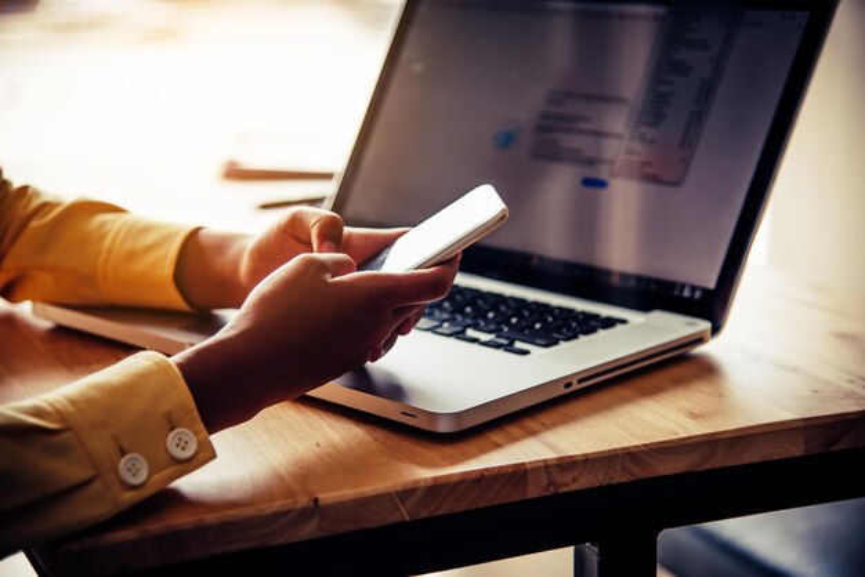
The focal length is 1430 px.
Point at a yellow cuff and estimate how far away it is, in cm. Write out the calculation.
Position in the image: (136, 425)
Opposite edges: (87, 377), (184, 474)
Size in pixels = sqrt((184 - 87)^2 + (474 - 377)^2) = 137 px
Actual size: about 8.8 cm
Depth = focal length * actual size / size in pixels = 1430 * 8.8 / 137 = 91.9 cm
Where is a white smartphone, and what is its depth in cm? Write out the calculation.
Position in the image: (444, 232)
Opposite edges: (362, 269), (502, 200)
Size in pixels = sqrt((502 - 362)^2 + (269 - 200)^2) = 156 px
Actual size: about 11.2 cm
Depth = focal length * actual size / size in pixels = 1430 * 11.2 / 156 = 102.7 cm
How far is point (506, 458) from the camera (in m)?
0.964
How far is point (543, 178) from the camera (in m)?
1.380
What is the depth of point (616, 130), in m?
1.345
